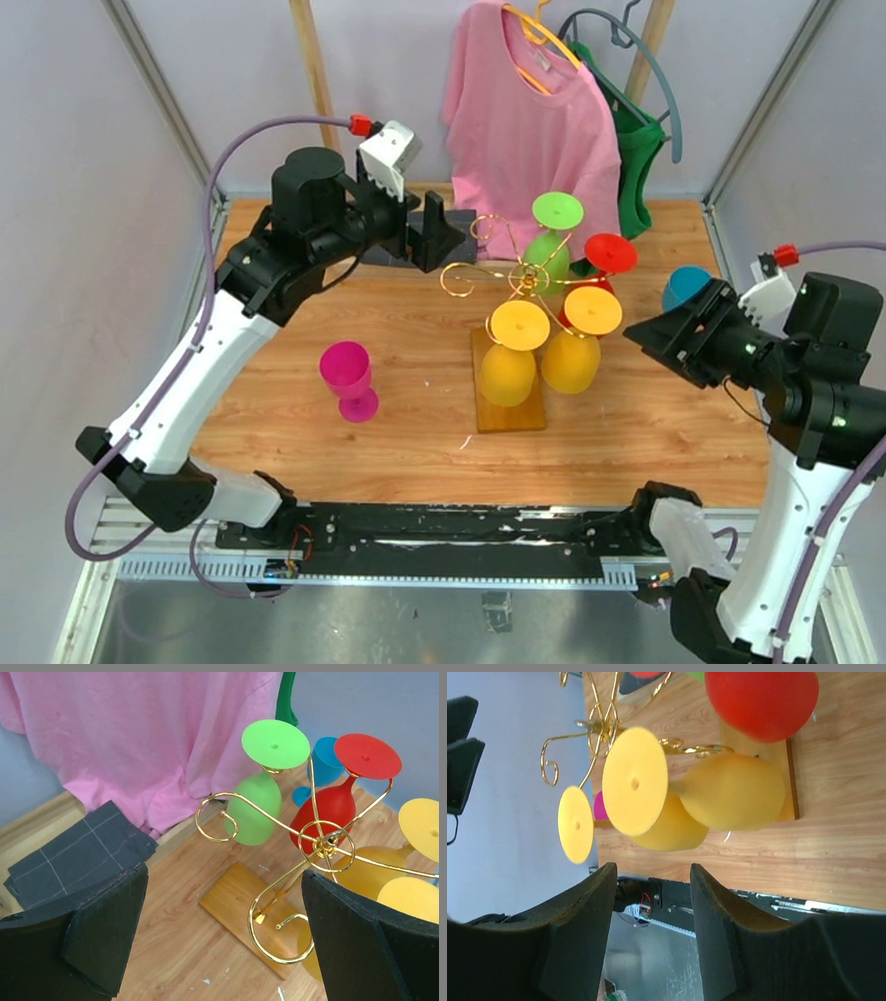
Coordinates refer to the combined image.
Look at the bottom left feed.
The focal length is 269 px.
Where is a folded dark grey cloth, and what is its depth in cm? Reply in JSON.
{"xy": [76, 853], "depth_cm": 51.9}
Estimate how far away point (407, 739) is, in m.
0.636
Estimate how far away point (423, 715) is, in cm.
58.0
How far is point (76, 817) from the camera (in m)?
0.592
